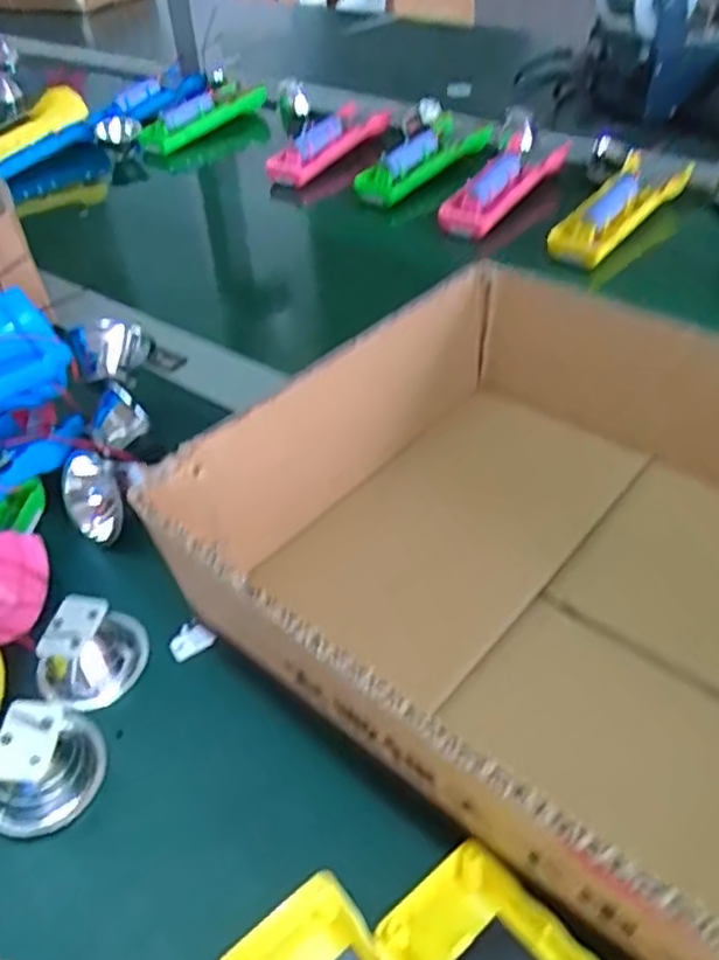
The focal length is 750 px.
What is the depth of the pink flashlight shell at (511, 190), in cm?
60.2
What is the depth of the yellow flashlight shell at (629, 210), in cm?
56.4
